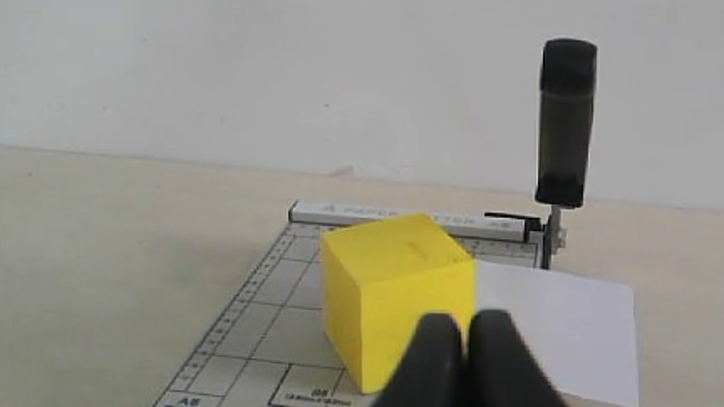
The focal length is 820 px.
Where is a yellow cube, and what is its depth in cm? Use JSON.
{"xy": [394, 268], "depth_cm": 40.1}
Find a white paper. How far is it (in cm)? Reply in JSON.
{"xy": [574, 322], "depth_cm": 46.8}
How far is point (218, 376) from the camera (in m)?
0.419
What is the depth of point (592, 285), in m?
0.501
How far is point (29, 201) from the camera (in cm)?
68.1
